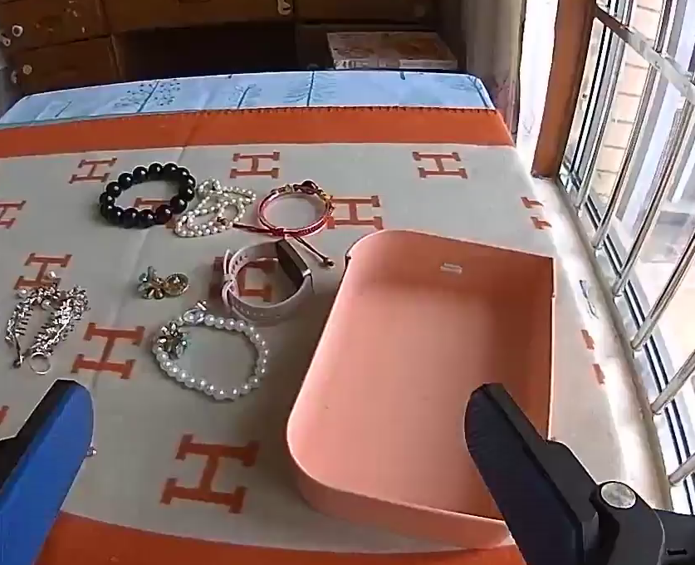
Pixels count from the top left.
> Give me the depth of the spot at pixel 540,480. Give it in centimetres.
8.2 centimetres
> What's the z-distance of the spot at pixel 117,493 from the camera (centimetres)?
25.1 centimetres
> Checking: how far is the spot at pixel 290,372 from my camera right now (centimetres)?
31.6 centimetres
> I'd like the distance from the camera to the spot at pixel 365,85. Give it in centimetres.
60.1 centimetres
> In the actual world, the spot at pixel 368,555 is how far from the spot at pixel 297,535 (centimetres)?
3.8 centimetres
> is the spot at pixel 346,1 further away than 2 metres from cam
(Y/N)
N
